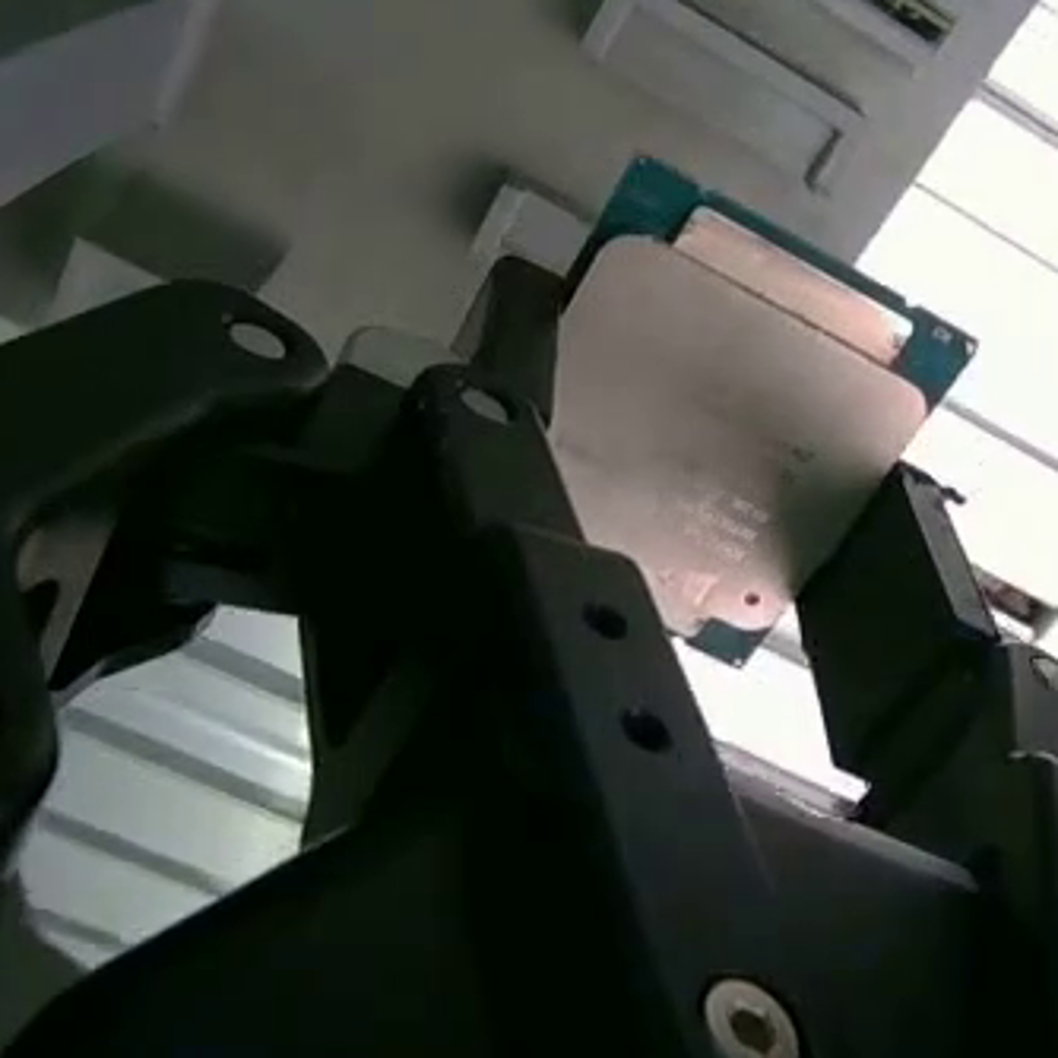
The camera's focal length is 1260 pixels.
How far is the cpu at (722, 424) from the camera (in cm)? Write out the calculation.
Real size ≈ 4.2 cm
Edge pixels: (557, 325), (861, 508)
Apparent size = √((861 − 557)² + (508 − 325)²) = 355 px
Depth = focal length × real size ÷ apparent size = 1260 × 4.2 ÷ 355 = 14.9 cm
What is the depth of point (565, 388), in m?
0.140
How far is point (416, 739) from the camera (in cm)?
8.8
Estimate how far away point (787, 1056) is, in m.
0.062
